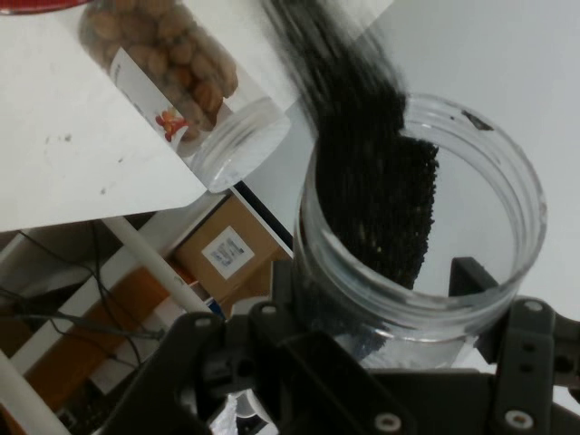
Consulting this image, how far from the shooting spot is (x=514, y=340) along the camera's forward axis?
0.395ft

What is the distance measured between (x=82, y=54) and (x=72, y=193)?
17.9 centimetres

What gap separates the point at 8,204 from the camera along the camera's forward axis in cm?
42.4

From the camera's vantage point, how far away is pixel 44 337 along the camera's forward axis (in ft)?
4.241

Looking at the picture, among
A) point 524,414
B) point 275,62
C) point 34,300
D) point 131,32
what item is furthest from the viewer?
point 34,300

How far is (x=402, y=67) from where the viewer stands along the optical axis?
2.976ft

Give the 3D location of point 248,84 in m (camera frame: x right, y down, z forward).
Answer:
(-0.024, -0.077, 0.318)

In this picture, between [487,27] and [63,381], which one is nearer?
[487,27]

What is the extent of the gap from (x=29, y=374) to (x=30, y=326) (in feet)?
0.416

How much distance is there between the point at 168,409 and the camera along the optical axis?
0.103m

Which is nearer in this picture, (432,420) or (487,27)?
(432,420)

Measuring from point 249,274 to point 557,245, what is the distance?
27.69 inches

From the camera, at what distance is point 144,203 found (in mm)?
654

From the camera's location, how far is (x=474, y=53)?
867mm

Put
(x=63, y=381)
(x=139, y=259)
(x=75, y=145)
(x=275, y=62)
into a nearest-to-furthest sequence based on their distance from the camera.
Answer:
(x=75, y=145) → (x=275, y=62) → (x=139, y=259) → (x=63, y=381)

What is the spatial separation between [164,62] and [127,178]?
0.271 m

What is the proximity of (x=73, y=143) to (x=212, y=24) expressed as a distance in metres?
0.142

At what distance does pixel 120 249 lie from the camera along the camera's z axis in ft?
4.055

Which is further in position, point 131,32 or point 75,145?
point 75,145

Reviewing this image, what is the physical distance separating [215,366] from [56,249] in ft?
4.622

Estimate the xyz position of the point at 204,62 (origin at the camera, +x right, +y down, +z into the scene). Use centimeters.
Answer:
(-4.9, -8.7, 31.0)

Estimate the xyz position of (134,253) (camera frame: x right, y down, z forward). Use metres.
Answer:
(-0.336, 0.079, 1.182)

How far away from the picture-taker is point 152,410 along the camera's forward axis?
10.2 cm
